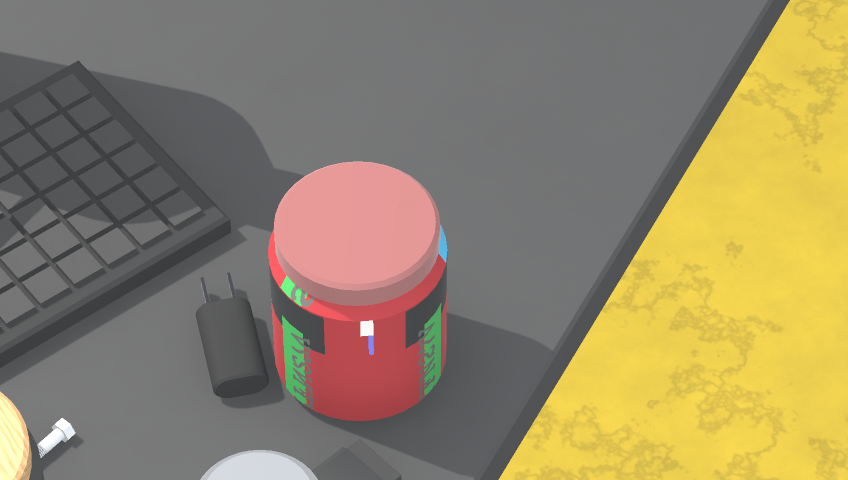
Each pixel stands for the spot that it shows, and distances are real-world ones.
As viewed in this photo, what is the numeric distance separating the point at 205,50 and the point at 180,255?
0.139 metres

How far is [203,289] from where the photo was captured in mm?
1446

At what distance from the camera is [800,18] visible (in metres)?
2.642

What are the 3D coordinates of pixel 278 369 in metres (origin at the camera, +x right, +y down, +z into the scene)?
(-0.067, 0.060, 1.418)

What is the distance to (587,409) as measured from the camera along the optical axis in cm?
238.2

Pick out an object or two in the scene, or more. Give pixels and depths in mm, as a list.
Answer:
- jar (358, 291): 1335 mm

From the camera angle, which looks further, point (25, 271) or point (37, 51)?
point (37, 51)

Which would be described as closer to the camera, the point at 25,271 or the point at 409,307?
the point at 409,307

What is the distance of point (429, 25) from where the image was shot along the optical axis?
1.567 metres

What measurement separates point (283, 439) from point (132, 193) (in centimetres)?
15.3

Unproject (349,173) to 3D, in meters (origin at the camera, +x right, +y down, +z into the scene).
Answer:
(-0.033, -0.030, 1.373)

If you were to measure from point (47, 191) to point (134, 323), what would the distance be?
0.274 ft

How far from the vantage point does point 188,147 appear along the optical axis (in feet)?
4.973

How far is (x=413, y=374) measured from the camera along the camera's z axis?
4.565 ft

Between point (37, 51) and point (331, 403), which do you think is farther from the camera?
point (37, 51)

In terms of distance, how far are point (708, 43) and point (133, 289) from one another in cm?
32.4

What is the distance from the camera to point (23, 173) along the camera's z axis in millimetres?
1485

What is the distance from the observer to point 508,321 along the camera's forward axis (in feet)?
4.751
